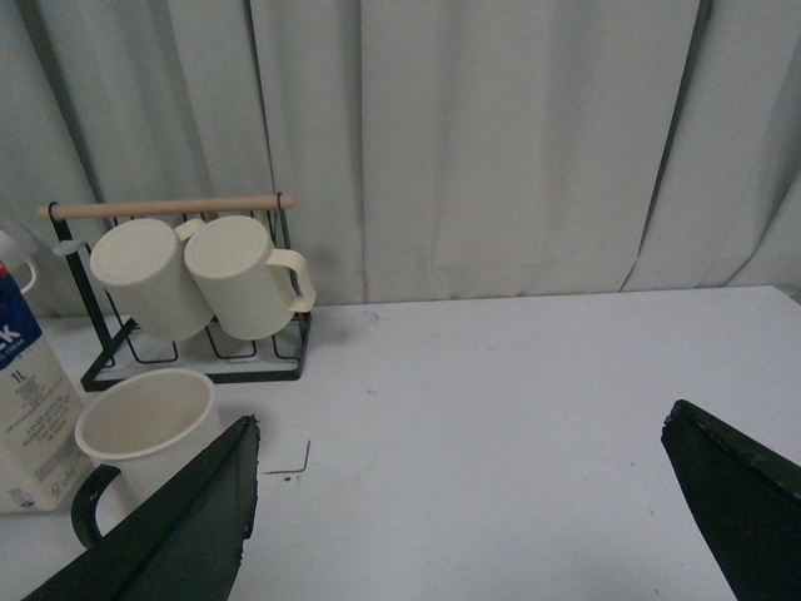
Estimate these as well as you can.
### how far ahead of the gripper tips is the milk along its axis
16 centimeters

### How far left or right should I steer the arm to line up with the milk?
Left by 24 centimeters

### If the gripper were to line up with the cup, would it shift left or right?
Left

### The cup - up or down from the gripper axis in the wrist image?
Down

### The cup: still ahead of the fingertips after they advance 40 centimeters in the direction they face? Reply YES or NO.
NO

